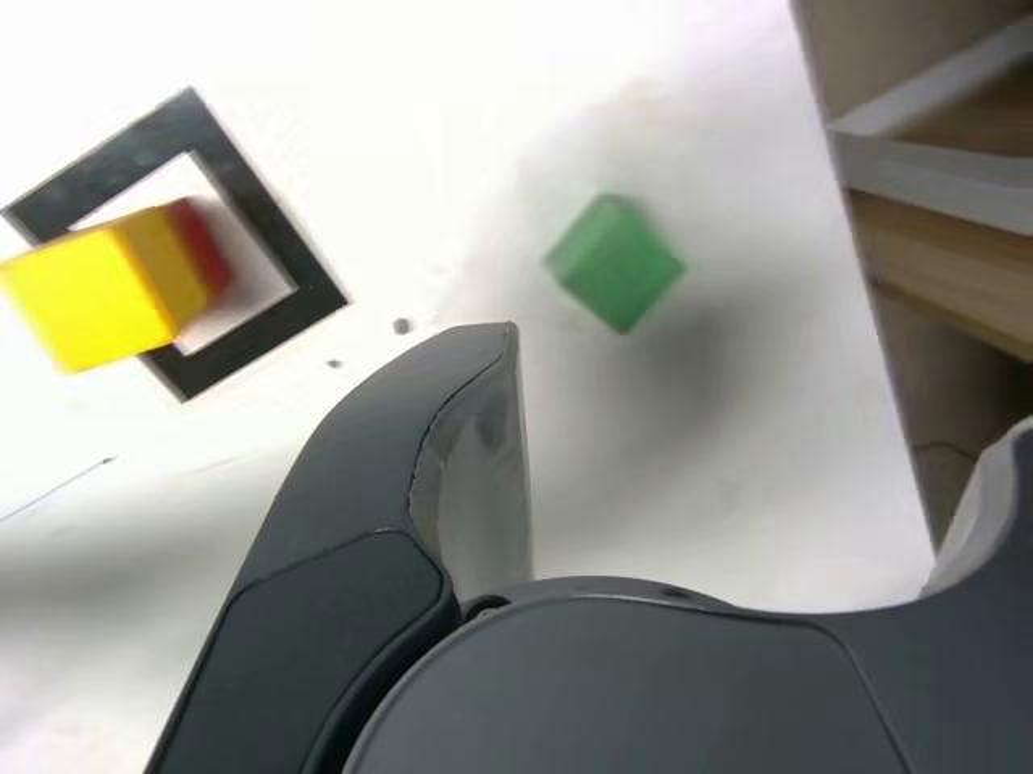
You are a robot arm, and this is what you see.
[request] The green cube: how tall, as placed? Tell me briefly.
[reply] It stands 41 millimetres high.
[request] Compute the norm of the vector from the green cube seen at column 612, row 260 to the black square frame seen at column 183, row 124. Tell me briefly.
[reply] They're about 182 millimetres apart.
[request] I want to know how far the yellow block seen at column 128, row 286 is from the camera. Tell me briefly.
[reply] It's 200 millimetres away.
